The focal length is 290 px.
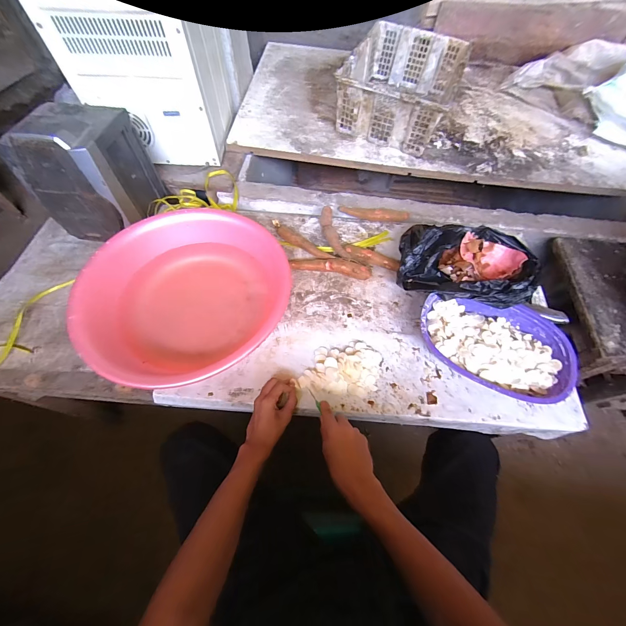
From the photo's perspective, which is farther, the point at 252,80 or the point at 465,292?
the point at 252,80

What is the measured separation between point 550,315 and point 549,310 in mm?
14

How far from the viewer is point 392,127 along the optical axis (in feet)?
2.913

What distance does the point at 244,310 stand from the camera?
0.677 metres

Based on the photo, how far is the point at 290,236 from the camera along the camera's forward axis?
76.6cm

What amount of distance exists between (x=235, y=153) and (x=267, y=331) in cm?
67.5

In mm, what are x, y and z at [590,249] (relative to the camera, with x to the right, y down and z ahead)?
(761, -175, 785)

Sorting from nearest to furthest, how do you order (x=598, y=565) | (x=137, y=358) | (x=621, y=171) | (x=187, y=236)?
(x=137, y=358)
(x=187, y=236)
(x=621, y=171)
(x=598, y=565)

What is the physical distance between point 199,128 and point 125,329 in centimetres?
57.6

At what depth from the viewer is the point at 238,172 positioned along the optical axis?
2.980 feet

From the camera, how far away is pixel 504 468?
1160 mm

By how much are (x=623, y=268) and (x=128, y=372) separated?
120.0 cm

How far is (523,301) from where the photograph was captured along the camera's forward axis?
1.956ft

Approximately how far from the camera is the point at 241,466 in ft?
1.491

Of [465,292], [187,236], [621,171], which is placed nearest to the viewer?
[465,292]

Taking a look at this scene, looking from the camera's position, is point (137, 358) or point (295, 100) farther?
point (295, 100)

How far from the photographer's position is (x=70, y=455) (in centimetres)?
145.3

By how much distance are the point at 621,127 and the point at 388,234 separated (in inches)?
36.97

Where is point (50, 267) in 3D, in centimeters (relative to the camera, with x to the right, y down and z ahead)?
(-68.5, -11.9, 74.7)

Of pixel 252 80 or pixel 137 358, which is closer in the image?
pixel 137 358

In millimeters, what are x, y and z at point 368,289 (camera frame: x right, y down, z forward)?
(141, -59, 726)

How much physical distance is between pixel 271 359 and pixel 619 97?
61.63 inches

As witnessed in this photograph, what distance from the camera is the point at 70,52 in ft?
2.146
